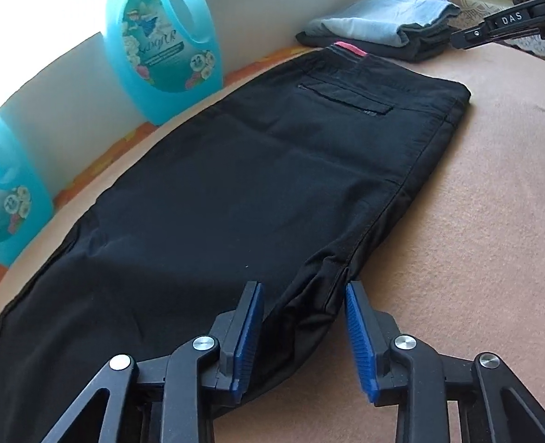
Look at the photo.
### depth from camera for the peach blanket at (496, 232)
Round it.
The distance from the camera to the peach blanket at (496, 232) is 0.15 metres.

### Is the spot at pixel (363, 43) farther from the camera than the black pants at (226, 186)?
yes

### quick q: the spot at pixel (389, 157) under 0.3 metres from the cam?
yes

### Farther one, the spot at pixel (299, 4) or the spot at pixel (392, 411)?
For the spot at pixel (299, 4) versus the spot at pixel (392, 411), the deeper object is the spot at pixel (299, 4).

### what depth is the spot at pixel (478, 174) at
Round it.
Looking through the camera, the spot at pixel (478, 174) is about 0.19 metres away.

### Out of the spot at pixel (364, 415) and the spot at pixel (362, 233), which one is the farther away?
Looking at the spot at pixel (364, 415) and the spot at pixel (362, 233), the one further back is the spot at pixel (362, 233).

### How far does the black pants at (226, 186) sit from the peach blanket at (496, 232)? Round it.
Going straight from the peach blanket at (496, 232) to the black pants at (226, 186) covers 0.20 metres.

